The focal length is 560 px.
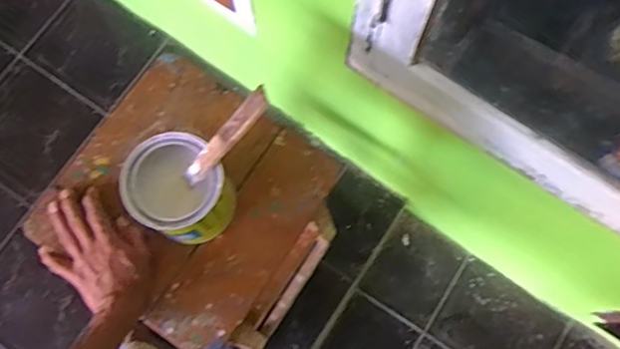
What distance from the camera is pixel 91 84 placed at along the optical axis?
1584mm

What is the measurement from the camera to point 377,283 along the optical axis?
148.0 cm

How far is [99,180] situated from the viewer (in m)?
0.736

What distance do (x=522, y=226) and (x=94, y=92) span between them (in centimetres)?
120.5

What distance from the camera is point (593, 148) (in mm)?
778

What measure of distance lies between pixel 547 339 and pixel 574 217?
1.048 feet

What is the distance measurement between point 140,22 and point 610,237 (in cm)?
132.1

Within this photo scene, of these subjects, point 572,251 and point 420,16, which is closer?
point 420,16

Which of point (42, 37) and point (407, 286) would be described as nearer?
point (407, 286)

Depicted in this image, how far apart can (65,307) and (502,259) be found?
1129 millimetres

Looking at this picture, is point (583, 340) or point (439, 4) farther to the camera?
point (583, 340)

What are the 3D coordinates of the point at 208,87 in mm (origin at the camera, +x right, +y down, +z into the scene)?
(-136, -117, 759)

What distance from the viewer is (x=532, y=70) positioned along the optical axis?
752 mm

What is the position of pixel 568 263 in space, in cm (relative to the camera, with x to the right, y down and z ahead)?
(64.2, 22.1, 140.2)

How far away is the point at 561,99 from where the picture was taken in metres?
0.750

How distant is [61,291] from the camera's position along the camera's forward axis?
4.709ft

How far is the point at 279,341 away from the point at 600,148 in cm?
87.3

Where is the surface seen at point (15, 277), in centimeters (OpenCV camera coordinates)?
(-76.6, 26.8, 146.9)

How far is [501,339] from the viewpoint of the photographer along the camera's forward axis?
1.437 meters

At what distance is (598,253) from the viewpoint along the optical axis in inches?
53.75

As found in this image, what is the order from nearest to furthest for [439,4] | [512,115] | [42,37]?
[439,4], [512,115], [42,37]

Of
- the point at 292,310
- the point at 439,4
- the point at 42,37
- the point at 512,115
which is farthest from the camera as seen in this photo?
the point at 42,37

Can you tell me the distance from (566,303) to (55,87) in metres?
1.482
